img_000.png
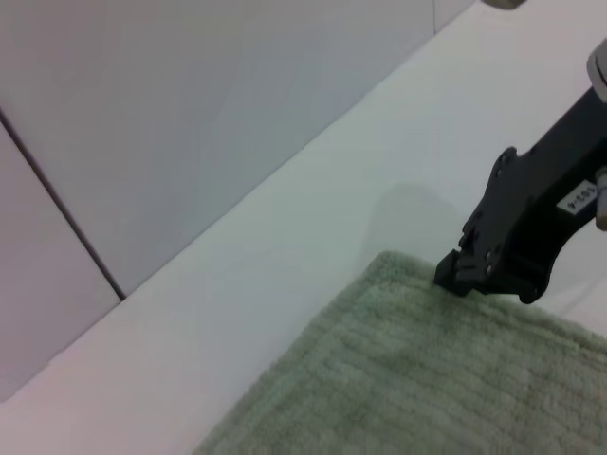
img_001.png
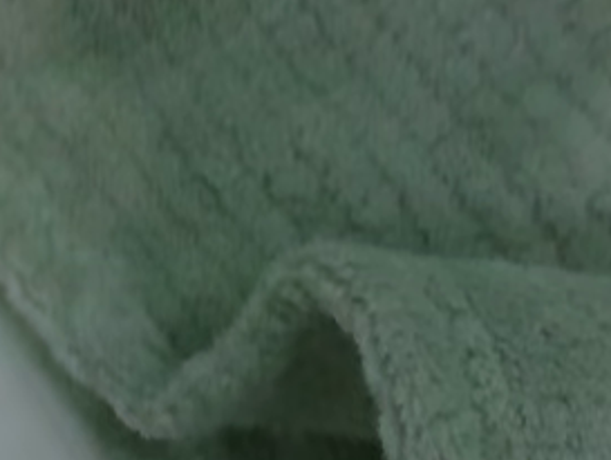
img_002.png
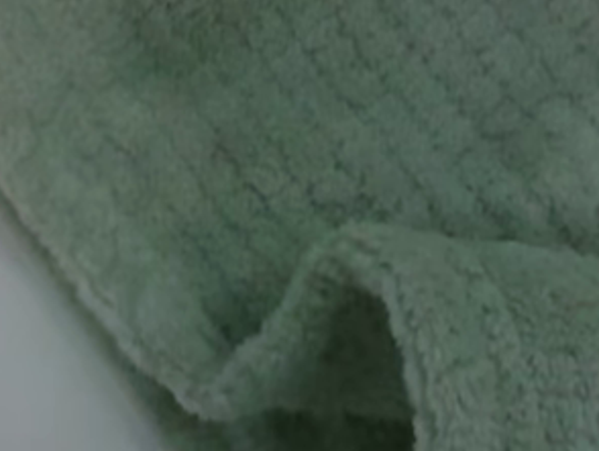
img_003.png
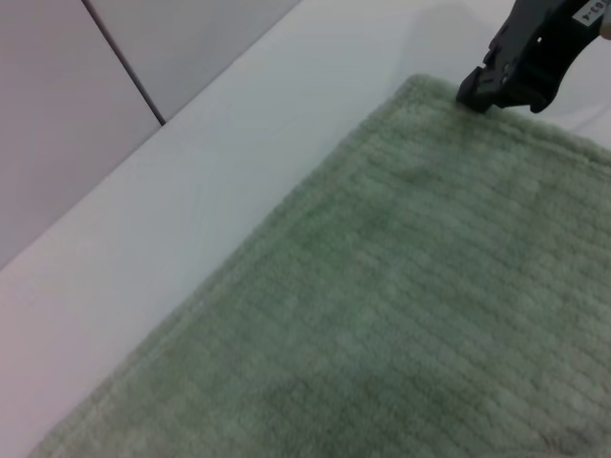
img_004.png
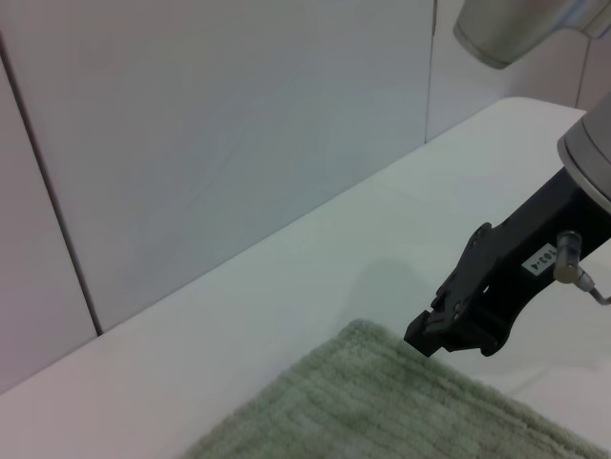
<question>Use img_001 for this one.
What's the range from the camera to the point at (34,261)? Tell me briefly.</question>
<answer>It's roughly 23.6 centimetres from the lens.</answer>
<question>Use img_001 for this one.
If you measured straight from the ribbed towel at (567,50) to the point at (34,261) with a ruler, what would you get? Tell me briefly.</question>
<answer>10.1 centimetres</answer>
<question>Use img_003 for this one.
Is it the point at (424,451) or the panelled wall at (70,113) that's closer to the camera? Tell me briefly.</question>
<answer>Closer: the point at (424,451)</answer>
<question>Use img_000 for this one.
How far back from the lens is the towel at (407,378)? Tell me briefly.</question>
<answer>About 31.0 centimetres.</answer>
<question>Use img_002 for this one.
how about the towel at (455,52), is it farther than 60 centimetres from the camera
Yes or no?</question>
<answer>No</answer>
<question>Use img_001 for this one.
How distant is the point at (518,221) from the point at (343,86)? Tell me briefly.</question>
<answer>Straight line: 3.8 centimetres.</answer>
